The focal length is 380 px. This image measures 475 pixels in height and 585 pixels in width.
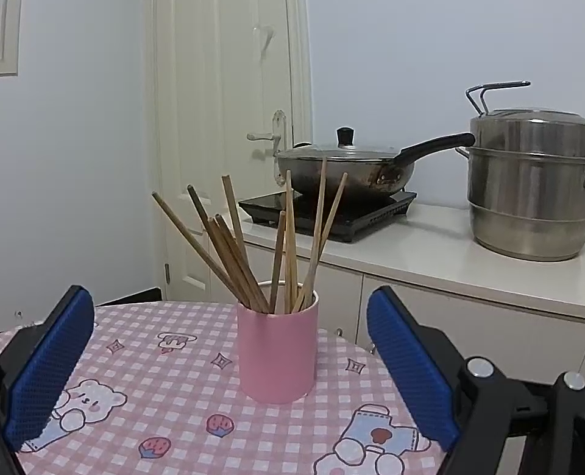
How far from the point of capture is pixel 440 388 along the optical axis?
3.27 inches

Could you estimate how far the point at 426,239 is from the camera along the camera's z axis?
0.685 meters

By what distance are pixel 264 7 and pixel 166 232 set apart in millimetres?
1192

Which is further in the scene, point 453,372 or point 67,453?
point 67,453

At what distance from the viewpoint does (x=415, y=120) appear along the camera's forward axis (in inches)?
37.70

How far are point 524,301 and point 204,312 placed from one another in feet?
1.529

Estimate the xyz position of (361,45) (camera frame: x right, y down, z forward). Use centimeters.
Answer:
(22.1, -54.8, 98.9)

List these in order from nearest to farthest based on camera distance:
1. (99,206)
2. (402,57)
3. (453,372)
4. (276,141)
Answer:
1. (453,372)
2. (402,57)
3. (276,141)
4. (99,206)

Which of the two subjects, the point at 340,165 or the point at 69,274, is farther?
the point at 69,274

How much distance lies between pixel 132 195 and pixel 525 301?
5.780 feet

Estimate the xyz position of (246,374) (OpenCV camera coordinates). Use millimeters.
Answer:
(-43, 144, 372)

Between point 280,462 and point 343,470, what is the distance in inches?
2.16

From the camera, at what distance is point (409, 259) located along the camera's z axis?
1.938 ft

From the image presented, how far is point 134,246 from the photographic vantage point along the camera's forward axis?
72.13 inches

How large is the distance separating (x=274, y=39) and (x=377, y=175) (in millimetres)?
749

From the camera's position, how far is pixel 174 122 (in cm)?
162.0

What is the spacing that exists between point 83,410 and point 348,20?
1137 mm

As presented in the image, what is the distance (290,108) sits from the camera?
3.947ft

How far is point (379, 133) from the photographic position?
1.032 metres

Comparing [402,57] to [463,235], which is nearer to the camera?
[463,235]

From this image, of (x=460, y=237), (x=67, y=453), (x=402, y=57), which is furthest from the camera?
(x=402, y=57)

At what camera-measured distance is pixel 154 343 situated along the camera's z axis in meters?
0.464

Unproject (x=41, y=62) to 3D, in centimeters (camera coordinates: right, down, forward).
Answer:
(-109.6, -75.8, 125.8)
